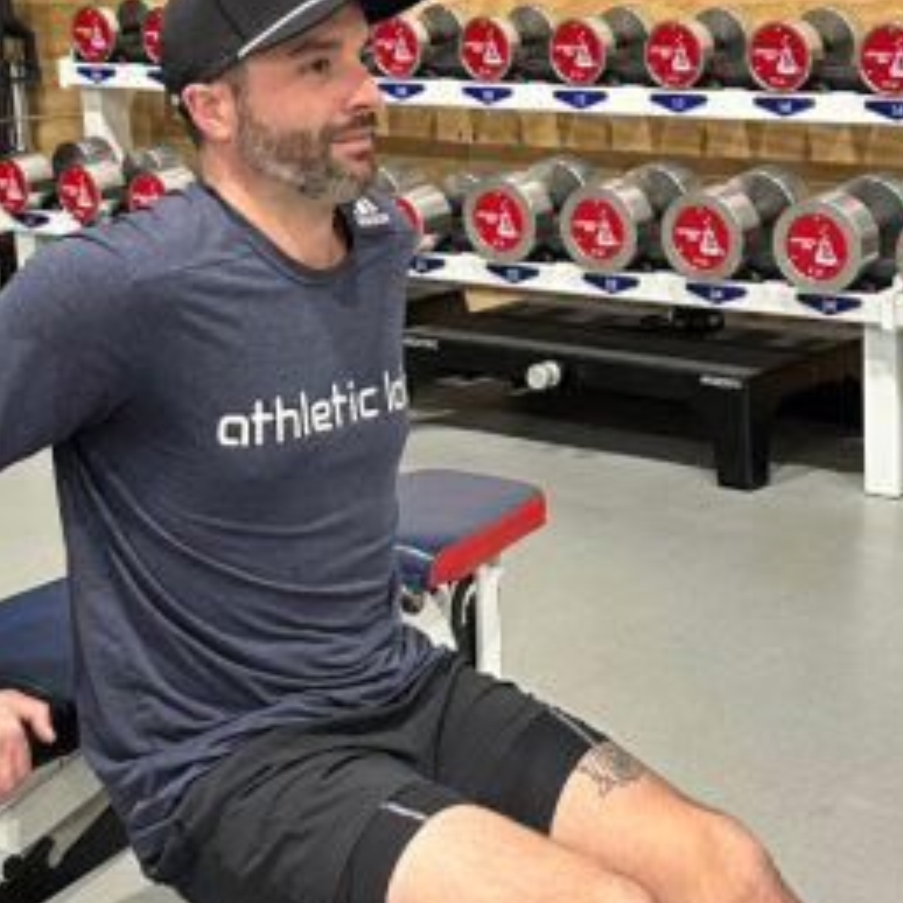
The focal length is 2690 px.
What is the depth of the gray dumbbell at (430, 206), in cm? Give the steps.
Edges: (386, 185), (477, 185)
True size ~ 19.0 cm
Size in pixels = 477 - 386 = 91 px
Depth = focal length * true size / size in pixels = 2690 * 19.0 / 91 = 561.6 cm
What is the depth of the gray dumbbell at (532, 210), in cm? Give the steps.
Edges: (462, 212), (589, 172)
True size ~ 26.7 cm
Size in pixels = sqrt((589 - 462)**2 + (212 - 172)**2) = 133 px
Depth = focal length * true size / size in pixels = 2690 * 26.7 / 133 = 540.0 cm
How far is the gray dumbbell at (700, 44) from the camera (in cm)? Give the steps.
Edges: (643, 48), (744, 48)
True size ~ 19.3 cm
Size in pixels = 744 - 643 = 101 px
Depth = focal length * true size / size in pixels = 2690 * 19.3 / 101 = 514.0 cm
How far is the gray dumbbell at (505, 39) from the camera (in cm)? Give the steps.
Edges: (457, 43), (548, 43)
True size ~ 18.1 cm
Size in pixels = 548 - 457 = 91 px
Depth = focal length * true size / size in pixels = 2690 * 18.1 / 91 = 535.0 cm
